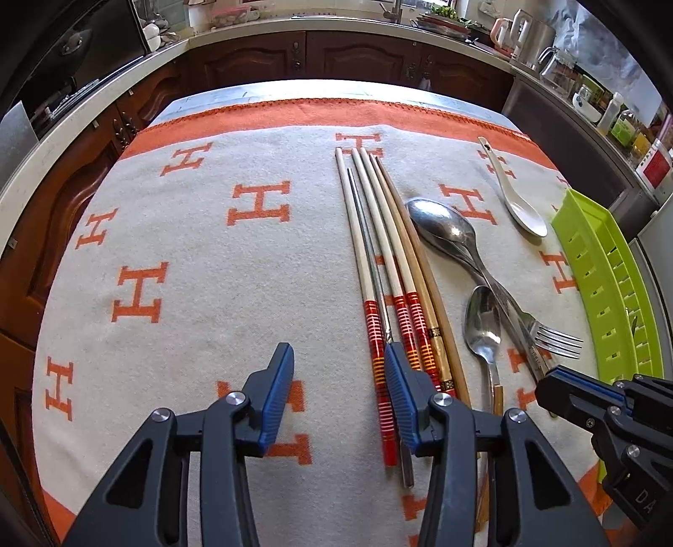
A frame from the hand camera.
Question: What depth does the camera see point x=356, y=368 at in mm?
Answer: 129 mm

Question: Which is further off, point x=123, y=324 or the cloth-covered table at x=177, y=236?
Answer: the cloth-covered table at x=177, y=236

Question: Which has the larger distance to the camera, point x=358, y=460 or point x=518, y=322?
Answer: point x=518, y=322

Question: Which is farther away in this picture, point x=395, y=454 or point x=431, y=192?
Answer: point x=431, y=192

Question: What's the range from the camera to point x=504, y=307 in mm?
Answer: 145 mm

